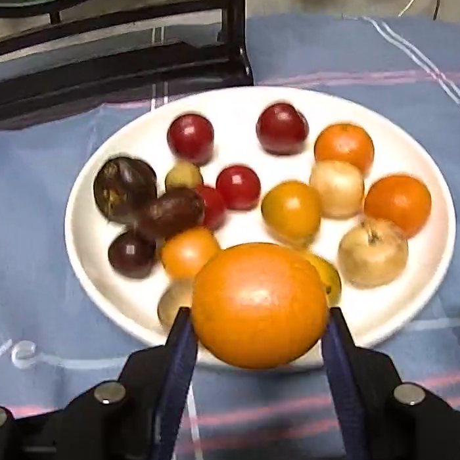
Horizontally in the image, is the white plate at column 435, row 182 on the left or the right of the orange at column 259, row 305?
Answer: right
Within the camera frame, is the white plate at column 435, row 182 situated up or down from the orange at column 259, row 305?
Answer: up
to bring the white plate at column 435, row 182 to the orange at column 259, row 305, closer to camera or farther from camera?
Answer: closer
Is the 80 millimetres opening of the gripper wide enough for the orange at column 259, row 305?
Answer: yes
